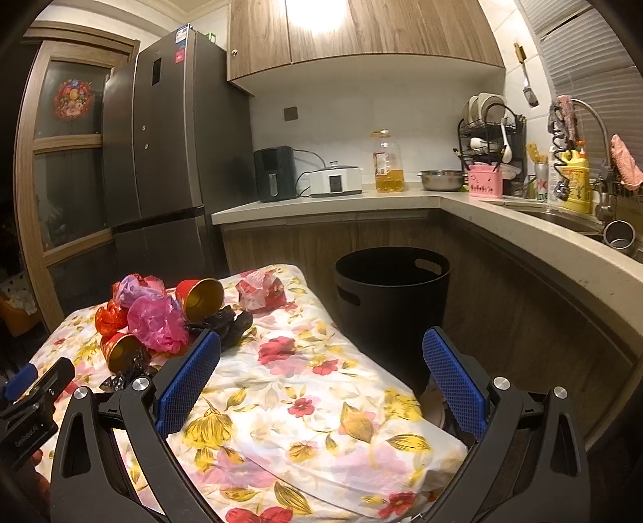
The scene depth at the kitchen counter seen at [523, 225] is 330 millimetres.
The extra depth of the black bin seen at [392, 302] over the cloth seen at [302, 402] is 104 millimetres.
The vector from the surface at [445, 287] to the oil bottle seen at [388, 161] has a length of 969 millimetres.
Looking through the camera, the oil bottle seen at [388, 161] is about 1167 millimetres away.
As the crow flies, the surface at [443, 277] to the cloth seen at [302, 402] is 285 millimetres.
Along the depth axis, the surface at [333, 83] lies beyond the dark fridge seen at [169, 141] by 416 millimetres.
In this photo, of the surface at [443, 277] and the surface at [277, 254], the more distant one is the surface at [277, 254].
